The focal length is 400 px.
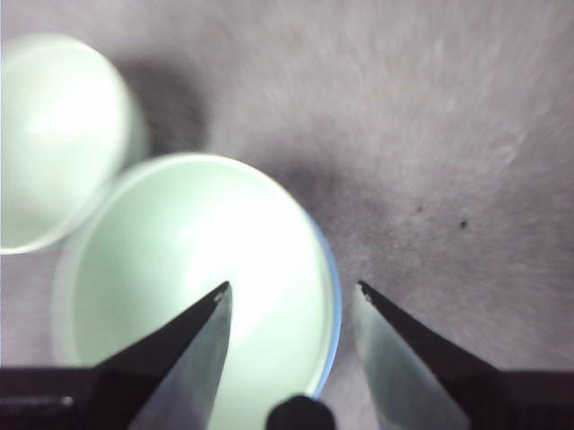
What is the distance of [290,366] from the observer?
19.5 centimetres

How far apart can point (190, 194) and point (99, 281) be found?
0.064 meters

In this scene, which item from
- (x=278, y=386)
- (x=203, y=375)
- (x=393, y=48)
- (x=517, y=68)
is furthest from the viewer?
(x=393, y=48)

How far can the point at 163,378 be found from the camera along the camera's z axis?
0.077 metres

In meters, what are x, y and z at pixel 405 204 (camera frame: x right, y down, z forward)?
(0.064, -0.005, 0.231)

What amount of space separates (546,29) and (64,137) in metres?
0.318

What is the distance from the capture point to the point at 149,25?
313 mm

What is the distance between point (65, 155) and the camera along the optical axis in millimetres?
291

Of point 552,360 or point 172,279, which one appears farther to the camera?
point 172,279

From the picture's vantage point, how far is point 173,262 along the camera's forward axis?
235mm

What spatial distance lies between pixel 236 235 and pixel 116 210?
0.216 ft

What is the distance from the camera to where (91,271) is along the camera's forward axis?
0.204 metres

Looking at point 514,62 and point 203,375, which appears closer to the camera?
point 203,375

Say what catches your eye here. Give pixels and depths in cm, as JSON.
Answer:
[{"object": "nested green bowl", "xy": [189, 270], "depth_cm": 23.9}]

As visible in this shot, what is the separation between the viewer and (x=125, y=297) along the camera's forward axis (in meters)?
0.218

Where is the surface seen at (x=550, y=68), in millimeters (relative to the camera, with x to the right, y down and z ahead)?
(142, -81, 225)

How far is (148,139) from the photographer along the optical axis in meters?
0.289

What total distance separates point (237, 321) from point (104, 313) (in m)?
0.070
